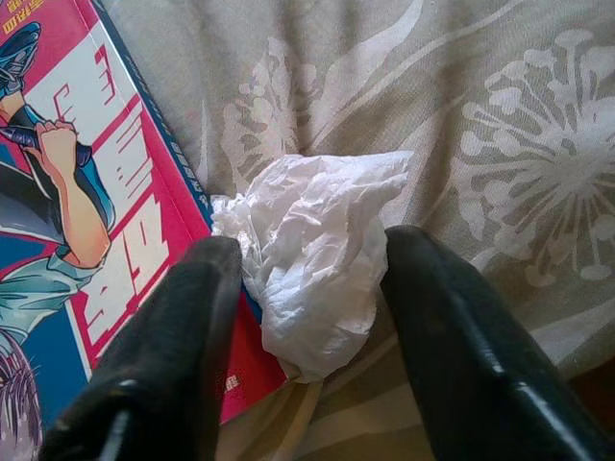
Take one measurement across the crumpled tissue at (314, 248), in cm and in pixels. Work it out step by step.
Real size ~ 5.8 cm
Edge pixels: (312, 157), (319, 379)
Size in the image = sqrt((319 - 312)**2 + (379 - 157)**2) = 222 px
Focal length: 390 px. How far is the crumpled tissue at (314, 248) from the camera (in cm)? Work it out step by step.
Distance from the camera = focal length * real size / size in the image = 390 * 5.8 / 222 = 10.2 cm
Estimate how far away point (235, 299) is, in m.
0.102
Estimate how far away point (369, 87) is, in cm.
12.9
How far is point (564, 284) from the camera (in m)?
0.122
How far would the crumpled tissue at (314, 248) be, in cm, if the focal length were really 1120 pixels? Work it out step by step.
Distance from the camera = focal length * real size / size in the image = 1120 * 5.8 / 222 = 29.3 cm
